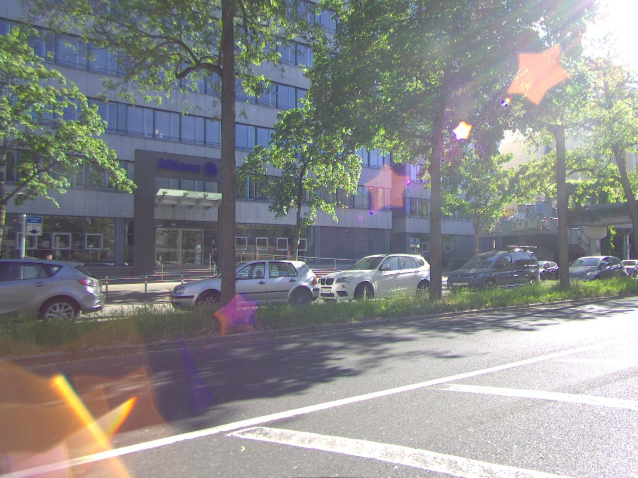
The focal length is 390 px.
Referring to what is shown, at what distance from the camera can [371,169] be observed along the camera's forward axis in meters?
36.7

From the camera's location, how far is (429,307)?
1031cm

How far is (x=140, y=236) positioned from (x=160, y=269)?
89.8 inches

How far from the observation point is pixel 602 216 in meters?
35.9

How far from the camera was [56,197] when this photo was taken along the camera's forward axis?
989 inches

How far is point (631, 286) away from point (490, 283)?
6.77 metres

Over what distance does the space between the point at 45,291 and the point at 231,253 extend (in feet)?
12.7

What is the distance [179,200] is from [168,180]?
3.92 metres

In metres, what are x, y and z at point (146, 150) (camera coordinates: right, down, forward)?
(-10.63, -5.24, 24.53)

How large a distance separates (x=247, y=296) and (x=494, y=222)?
30.6 metres

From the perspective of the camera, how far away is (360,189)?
120 feet

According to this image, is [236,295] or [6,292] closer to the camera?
[6,292]

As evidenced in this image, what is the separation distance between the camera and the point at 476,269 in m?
15.0

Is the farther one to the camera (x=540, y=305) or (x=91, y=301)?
(x=540, y=305)

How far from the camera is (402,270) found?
13.4 metres

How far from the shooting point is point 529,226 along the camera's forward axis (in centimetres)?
3226

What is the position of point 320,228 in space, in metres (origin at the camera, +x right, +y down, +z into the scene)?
(0.15, -0.90, 34.38)

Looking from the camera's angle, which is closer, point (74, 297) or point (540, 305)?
point (74, 297)

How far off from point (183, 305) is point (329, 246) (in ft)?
85.2

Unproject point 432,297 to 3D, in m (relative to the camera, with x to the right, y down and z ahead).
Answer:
(3.19, 1.60, 10.94)

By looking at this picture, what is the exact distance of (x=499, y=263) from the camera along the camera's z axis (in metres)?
15.5

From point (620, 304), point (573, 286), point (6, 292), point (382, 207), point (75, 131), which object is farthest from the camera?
point (382, 207)

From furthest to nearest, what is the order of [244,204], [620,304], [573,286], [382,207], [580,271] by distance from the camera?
[382,207] > [244,204] > [580,271] > [573,286] > [620,304]
